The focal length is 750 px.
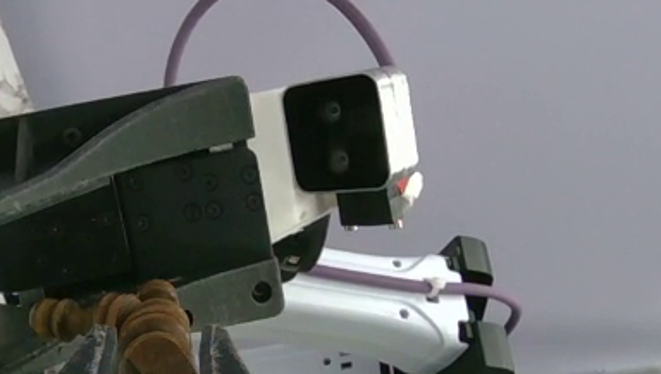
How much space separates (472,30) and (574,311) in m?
0.346

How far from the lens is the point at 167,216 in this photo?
10.16 inches

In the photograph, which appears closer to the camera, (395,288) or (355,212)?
(355,212)

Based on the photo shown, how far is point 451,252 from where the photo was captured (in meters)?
0.485

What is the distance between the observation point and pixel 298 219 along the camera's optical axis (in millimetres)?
292

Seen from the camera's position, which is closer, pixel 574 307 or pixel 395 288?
pixel 395 288

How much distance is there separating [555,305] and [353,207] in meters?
0.667

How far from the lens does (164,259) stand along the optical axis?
0.259m

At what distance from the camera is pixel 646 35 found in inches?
30.60

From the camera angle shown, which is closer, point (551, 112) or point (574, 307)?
point (551, 112)

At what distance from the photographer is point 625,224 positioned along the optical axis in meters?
0.854

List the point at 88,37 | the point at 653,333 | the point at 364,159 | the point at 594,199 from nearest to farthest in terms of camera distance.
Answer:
the point at 364,159, the point at 88,37, the point at 594,199, the point at 653,333

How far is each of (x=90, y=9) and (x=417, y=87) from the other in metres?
0.352

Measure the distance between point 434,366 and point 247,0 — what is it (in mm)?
453

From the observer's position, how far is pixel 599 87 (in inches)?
31.42

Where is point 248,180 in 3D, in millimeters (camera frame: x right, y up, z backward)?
(-30, 2, -264)

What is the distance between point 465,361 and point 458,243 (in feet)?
0.240

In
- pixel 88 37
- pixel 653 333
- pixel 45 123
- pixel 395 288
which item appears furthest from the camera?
pixel 653 333

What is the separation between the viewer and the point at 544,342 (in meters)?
0.915

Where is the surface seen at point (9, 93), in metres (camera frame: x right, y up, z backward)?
(-0.329, 0.097, -0.731)

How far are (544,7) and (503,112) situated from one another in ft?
0.350

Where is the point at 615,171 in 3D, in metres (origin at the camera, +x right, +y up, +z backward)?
(0.287, 0.013, -0.832)

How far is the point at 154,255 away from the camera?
25.8 centimetres
